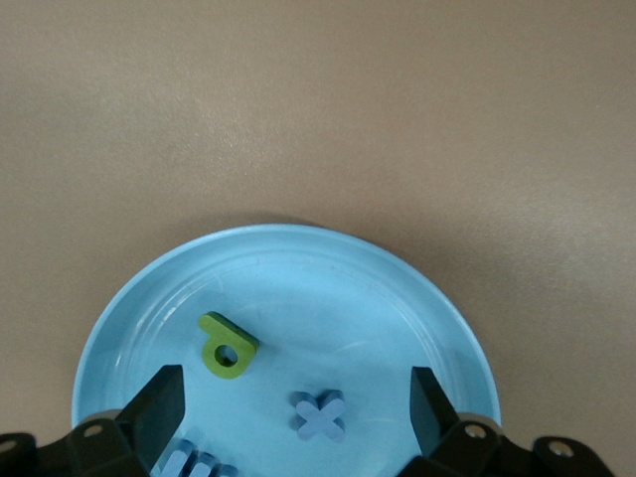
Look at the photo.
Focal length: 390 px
Operator: Does the blue plate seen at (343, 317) lie closer than 1 inch to the tips of the claw?
Robot: no
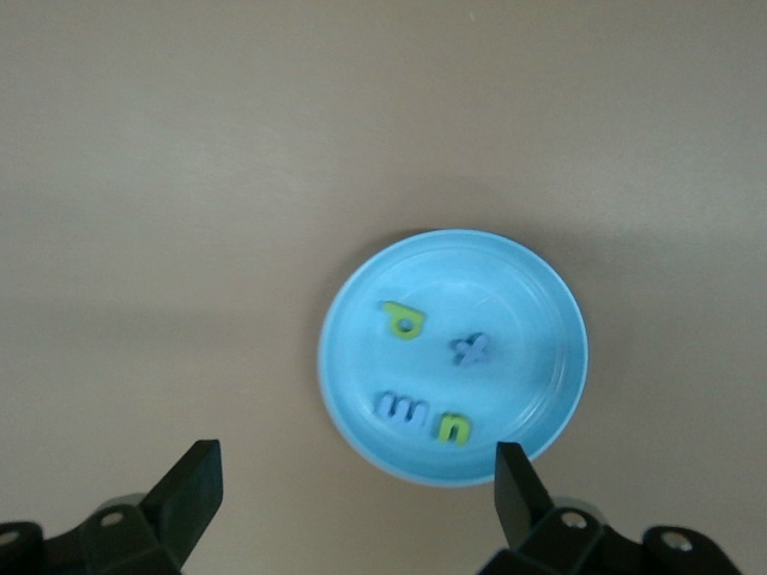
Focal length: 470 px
Operator: Does the blue plate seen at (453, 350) lie closer than 3 inches to the tips of the claw?
Robot: no
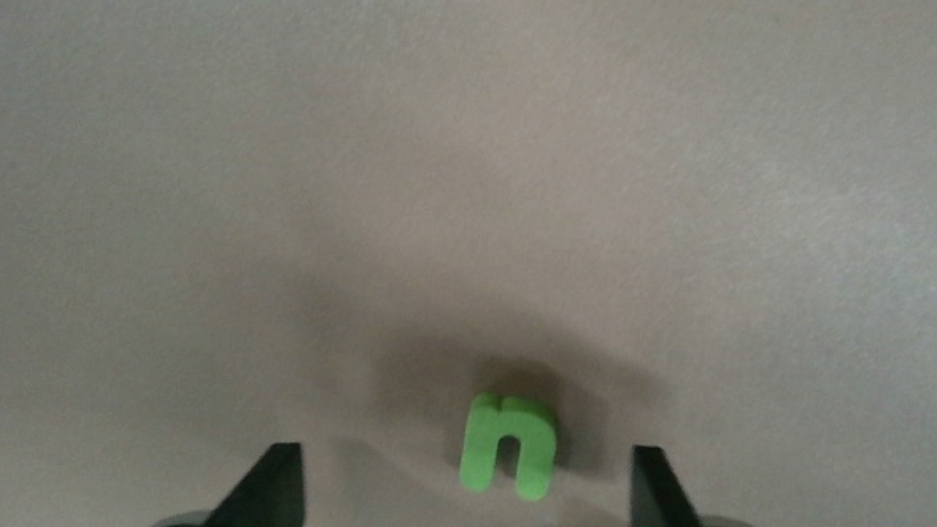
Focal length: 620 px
Operator: Does the green letter seen at (497, 416) lie closer than 2 inches to the tips of the claw?
Robot: yes
